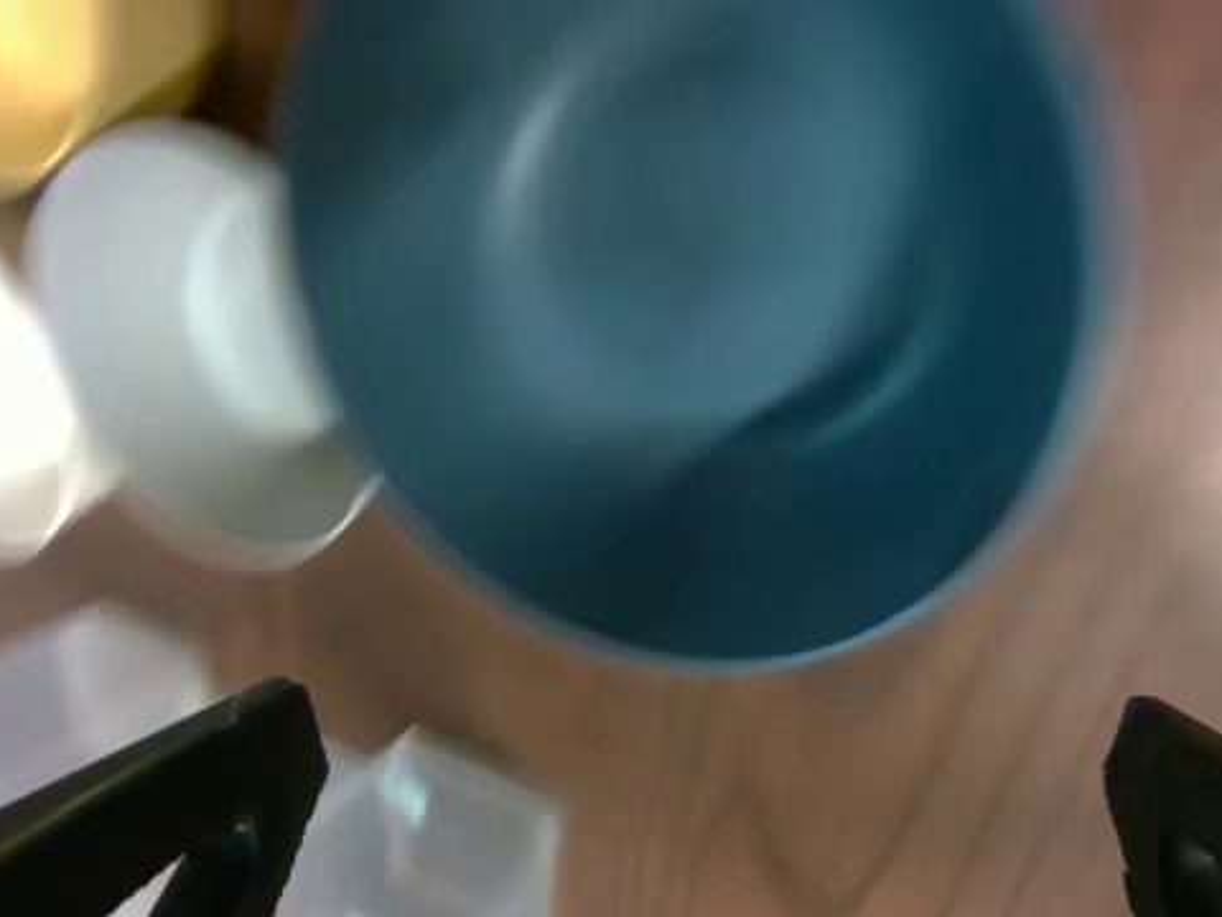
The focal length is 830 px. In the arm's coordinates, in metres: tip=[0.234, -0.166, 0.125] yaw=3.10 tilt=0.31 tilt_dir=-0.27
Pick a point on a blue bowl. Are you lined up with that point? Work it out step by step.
Blue bowl: at (696, 225)
Going straight down, the gripper lands at: (861, 418)
Error right in the image ≈ -0.046 m
Error up in the image ≈ 0.047 m
Image right, in the arm's axes = (cos(yaw), sin(yaw)) = (cos(3.10), sin(3.10)) = (-0.999, 0.042)
Image up, in the arm's axes = (-sin(yaw), cos(yaw)) = (-0.042, -0.999)
Move = error right × image right + error up × image up = -0.046 × (-0.999, 0.042) + 0.047 × (-0.042, -0.999) = (0.044, -0.049) m
Goal = tip + move = (0.234, -0.166) + (0.044, -0.049) = (0.278, -0.215) m
Length of the move = √(0.044² + (-0.049)²) = 0.066 m
Lined up (within 0.02 m)? 0.066 ≥ 0.02, so no
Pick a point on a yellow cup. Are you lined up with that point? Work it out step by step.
Yellow cup: at (24, 72)
Going straight down, the gripper lands at: (861, 418)
Error right in the image ≈ -0.268 m
Error up in the image ≈ 0.088 m
Image right, in the arm's axes = (cos(yaw), sin(yaw)) = (cos(3.10), sin(3.10)) = (-0.999, 0.042)
Image up, in the arm's axes = (-sin(yaw), cos(yaw)) = (-0.042, -0.999)
Move = error right × image right + error up × image up = -0.268 × (-0.999, 0.042) + 0.088 × (-0.042, -0.999) = (0.264, -0.099) m
Goal = tip + move = (0.234, -0.166) + (0.264, -0.099) = (0.498, -0.265) m
Length of the move = √(0.264² + (-0.099)²) = 0.282 m
Lined up (within 0.02 m)? 0.282 ≥ 0.02, so no
